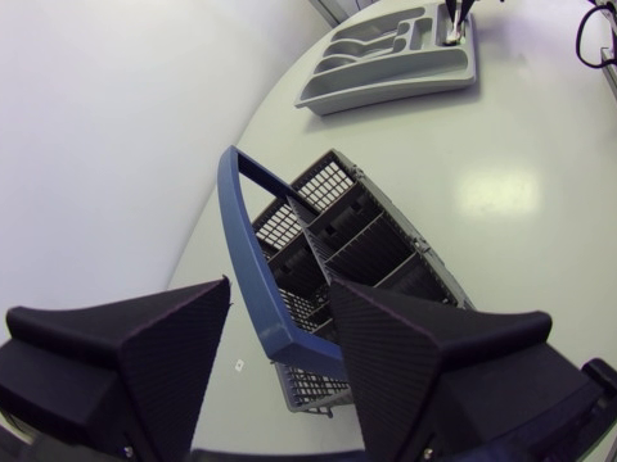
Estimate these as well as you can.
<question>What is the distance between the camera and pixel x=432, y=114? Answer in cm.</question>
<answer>Seen from the camera, pixel x=432, y=114 lies at a depth of 38.9 cm.</answer>
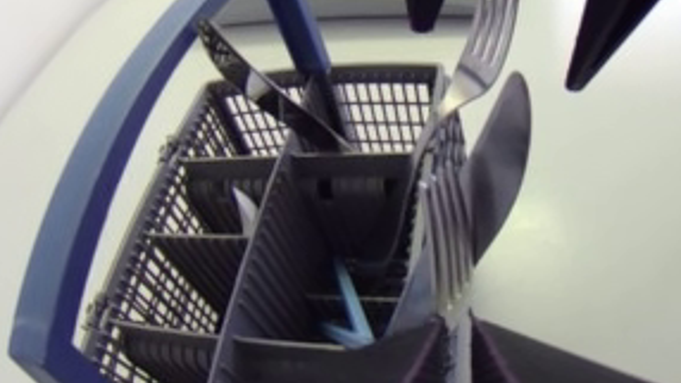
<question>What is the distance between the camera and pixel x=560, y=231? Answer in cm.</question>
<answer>Seen from the camera, pixel x=560, y=231 lies at a depth of 32.9 cm.</answer>
